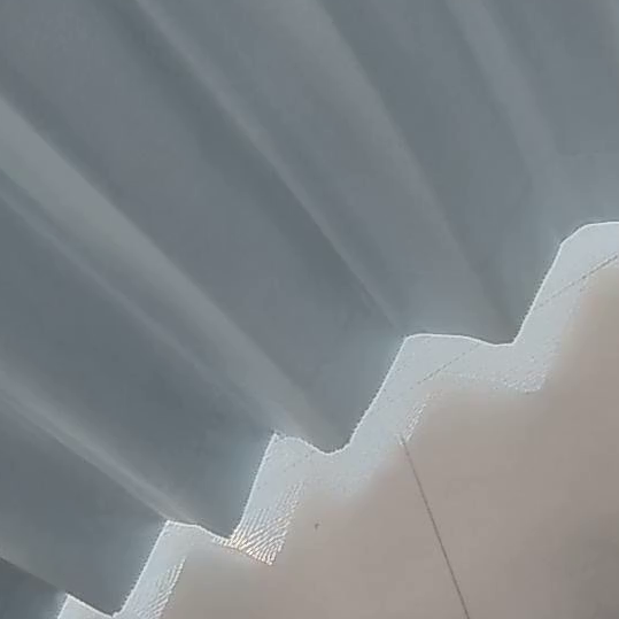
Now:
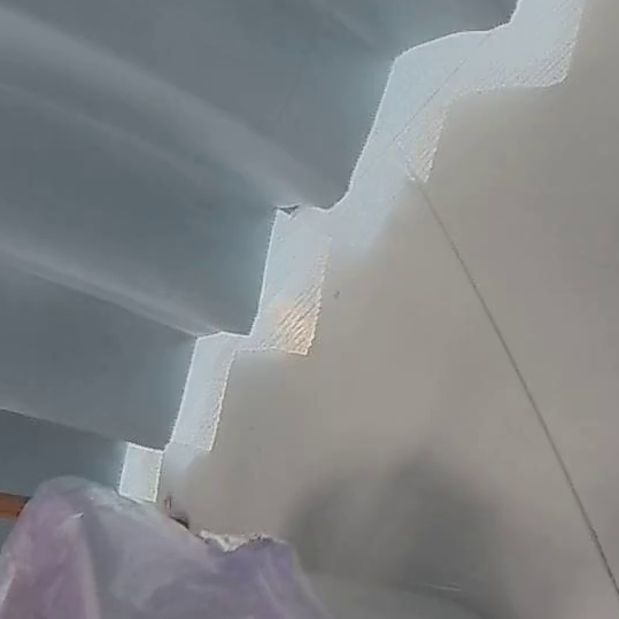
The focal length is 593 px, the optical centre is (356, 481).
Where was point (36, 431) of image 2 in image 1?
out of view
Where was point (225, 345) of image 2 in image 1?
[191, 536]
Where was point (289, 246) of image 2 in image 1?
[275, 469]
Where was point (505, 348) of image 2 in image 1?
[465, 613]
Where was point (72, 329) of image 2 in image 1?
[57, 483]
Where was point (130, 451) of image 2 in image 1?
[70, 606]
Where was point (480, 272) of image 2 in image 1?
[450, 544]
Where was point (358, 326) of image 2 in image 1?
[332, 558]
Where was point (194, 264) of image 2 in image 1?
[196, 466]
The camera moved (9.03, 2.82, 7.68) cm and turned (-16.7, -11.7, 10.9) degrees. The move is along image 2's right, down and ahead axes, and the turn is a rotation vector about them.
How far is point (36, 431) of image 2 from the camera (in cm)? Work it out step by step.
In image 1: out of view, so can't triangulate
Depth by eye: about 71.6 cm
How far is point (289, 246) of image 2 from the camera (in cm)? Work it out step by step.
In image 1: (275, 469)
Lens distortion: too large to triangulate
Depth by eye: about 57.1 cm
